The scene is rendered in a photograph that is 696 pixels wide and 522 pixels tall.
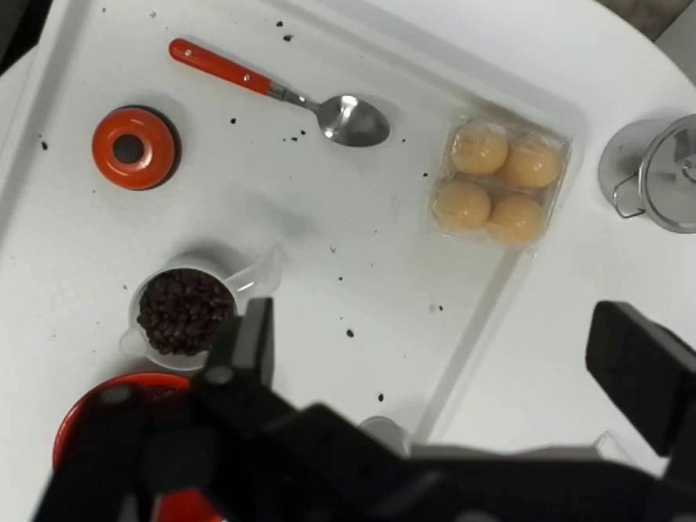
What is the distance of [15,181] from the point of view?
46.3 cm

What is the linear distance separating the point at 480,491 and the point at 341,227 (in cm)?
44.1

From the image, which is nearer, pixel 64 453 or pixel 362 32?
pixel 64 453

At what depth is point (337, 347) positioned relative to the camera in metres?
0.547

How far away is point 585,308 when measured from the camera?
59.4 cm

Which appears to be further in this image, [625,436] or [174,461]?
[625,436]

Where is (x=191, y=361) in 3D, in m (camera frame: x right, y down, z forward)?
(-0.125, 0.080, 0.453)

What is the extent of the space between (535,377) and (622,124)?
262 mm

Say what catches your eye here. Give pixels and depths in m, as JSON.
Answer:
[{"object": "eggs", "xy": [478, 149], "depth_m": 0.490}]

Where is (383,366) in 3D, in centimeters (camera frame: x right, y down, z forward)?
(3.4, 10.2, 56.0)

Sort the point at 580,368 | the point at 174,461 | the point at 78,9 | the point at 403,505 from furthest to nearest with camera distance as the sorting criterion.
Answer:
1. the point at 580,368
2. the point at 78,9
3. the point at 174,461
4. the point at 403,505

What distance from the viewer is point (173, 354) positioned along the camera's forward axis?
0.451 metres

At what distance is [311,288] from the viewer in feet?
1.738

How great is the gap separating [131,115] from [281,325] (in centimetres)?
22.3

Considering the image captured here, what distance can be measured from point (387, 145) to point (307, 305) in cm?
16.2

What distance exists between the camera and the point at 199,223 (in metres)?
0.500

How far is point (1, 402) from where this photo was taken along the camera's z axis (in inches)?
19.97

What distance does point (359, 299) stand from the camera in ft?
1.775
